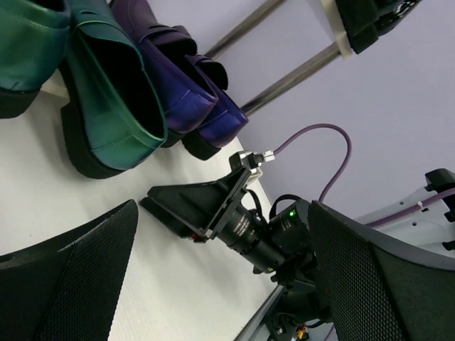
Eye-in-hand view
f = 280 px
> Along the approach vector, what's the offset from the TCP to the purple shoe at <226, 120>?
25.2 cm
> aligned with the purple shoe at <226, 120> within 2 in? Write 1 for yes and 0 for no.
0
